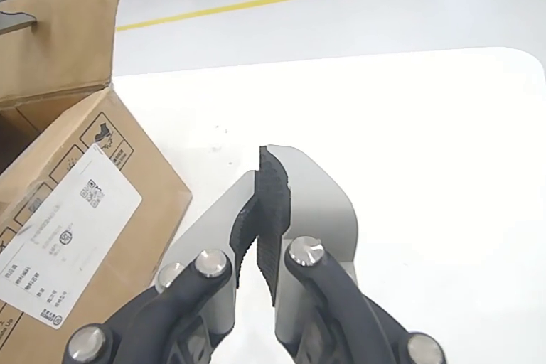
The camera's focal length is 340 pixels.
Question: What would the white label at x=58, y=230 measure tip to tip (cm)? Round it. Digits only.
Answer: 12

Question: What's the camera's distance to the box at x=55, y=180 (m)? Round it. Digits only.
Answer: 0.24

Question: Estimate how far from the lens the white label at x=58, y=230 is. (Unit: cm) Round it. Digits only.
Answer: 24

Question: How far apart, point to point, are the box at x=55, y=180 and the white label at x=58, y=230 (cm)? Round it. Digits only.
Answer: 4

